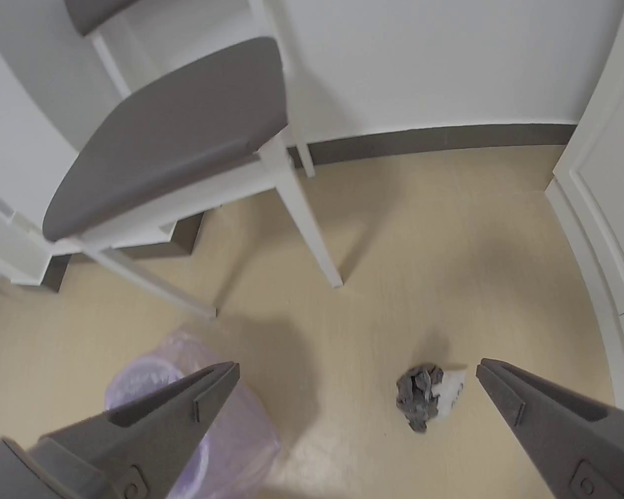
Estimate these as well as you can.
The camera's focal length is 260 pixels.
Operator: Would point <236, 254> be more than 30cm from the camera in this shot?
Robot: yes
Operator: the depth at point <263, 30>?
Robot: roughly 41.4cm
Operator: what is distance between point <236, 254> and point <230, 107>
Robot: roughly 51.2cm
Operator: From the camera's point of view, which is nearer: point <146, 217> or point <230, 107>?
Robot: point <230, 107>
